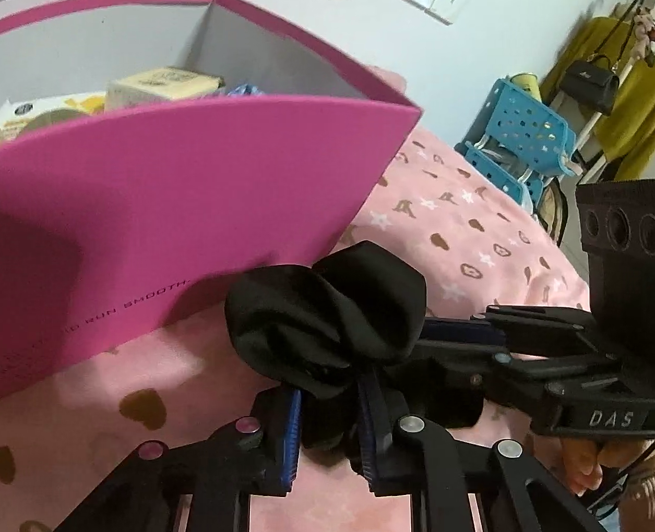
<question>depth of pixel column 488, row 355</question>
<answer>Around 11.3 centimeters.</answer>
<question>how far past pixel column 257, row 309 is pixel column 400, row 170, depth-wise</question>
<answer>Around 20.1 centimeters.</answer>
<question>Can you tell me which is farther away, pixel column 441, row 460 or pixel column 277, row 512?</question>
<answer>Pixel column 277, row 512.</answer>
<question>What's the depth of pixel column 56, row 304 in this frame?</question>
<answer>Around 7.3 centimeters.</answer>
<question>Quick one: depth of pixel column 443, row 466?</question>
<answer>Around 6.0 centimeters.</answer>
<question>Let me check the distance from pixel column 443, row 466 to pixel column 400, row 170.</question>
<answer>Around 28.9 centimeters.</answer>
